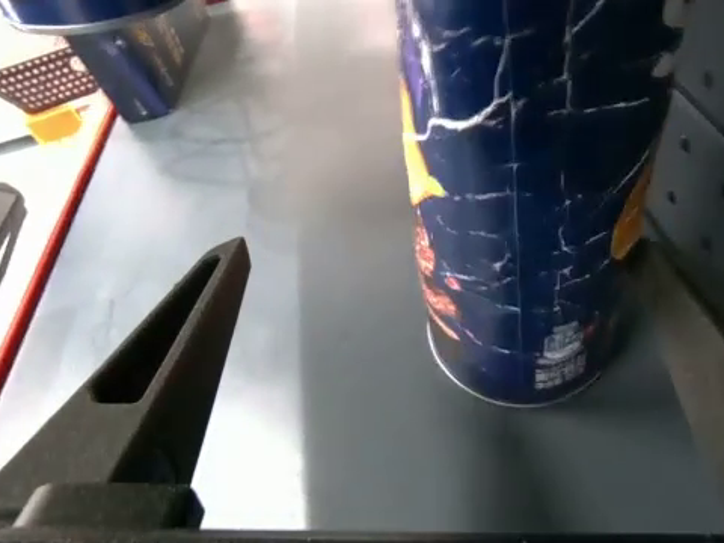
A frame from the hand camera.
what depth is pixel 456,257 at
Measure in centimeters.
Roughly 11.6 centimetres
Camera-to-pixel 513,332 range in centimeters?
Roughly 12.9 centimetres
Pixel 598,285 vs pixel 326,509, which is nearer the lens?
Pixel 598,285
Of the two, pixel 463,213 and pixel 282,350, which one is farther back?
Pixel 282,350
